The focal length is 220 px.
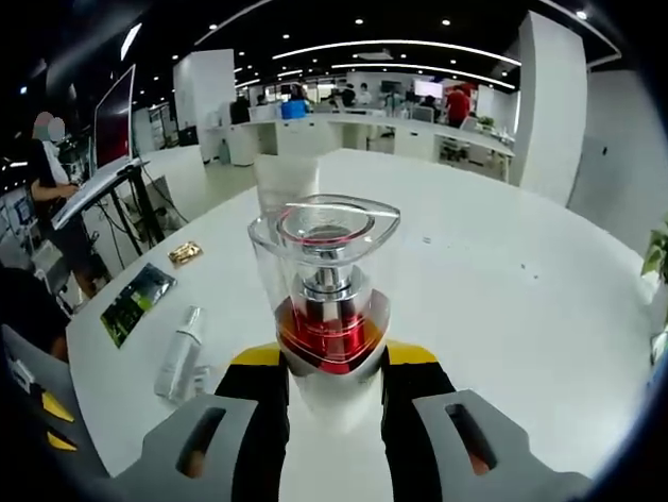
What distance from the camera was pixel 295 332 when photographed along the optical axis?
79mm

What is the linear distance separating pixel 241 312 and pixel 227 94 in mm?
4754

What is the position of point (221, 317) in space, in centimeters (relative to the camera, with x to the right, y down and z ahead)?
(-14.2, 8.4, 24.9)

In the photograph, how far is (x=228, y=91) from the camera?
3235mm

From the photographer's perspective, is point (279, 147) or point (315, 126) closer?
point (315, 126)

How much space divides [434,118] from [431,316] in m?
4.26

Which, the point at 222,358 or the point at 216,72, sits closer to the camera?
the point at 222,358

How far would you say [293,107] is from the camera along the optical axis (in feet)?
8.11

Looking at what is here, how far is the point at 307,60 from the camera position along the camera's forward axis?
409.1 centimetres

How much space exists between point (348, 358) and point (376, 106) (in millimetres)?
5817

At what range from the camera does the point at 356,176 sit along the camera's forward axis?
2.062 ft

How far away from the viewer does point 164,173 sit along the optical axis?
4.377ft

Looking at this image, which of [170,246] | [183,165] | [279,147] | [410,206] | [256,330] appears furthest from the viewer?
[279,147]

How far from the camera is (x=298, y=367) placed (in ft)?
0.27

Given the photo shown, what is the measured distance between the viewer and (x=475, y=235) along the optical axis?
380mm

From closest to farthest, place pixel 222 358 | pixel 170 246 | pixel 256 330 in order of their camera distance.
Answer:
pixel 222 358
pixel 256 330
pixel 170 246

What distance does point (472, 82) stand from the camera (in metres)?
3.53

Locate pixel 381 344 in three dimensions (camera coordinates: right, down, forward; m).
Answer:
(0.020, 0.040, 0.089)

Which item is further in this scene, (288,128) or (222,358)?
(288,128)

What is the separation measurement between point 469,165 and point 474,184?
136.39 inches

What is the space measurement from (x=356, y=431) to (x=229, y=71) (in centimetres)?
508.9

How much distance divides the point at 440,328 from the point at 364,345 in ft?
0.65

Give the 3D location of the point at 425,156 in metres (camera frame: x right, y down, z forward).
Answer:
(0.873, -0.894, 1.888)
